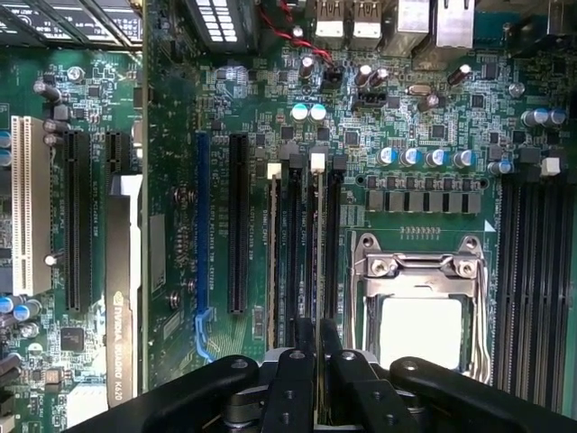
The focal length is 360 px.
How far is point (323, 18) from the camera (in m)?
0.17
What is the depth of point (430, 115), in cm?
18.6
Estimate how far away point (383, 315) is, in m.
0.18
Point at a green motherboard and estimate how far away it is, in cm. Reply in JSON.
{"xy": [270, 100], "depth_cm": 18.3}
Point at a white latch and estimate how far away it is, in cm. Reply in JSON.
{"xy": [316, 161], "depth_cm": 16.7}
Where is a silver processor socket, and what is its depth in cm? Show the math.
Pixel: (421, 308)
Edge pixels: (350, 305), (485, 309)
Apparent span = sqrt((485 - 350)**2 + (309 - 305)**2) = 135 px
Real span ~ 7.3 cm
Depth = focal length * real span / apparent span = 360 * 7.3 / 135 = 19.5 cm
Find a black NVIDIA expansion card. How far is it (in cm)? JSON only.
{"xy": [123, 298], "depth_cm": 11.6}
